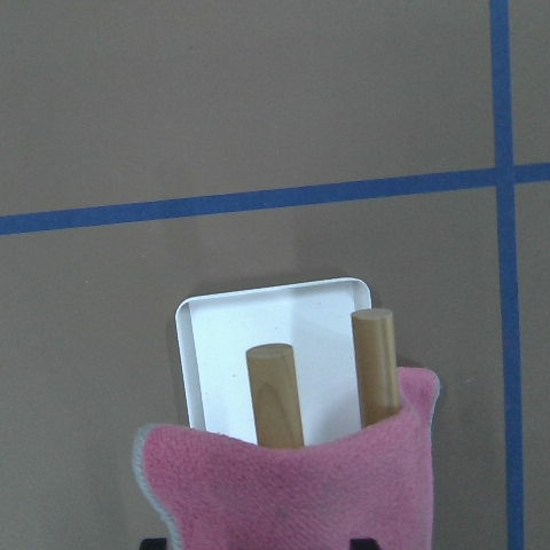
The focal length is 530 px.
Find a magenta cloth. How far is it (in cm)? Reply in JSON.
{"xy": [226, 493], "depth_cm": 15.6}
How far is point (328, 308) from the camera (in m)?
0.295
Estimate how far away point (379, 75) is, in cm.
28.1
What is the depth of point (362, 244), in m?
0.292
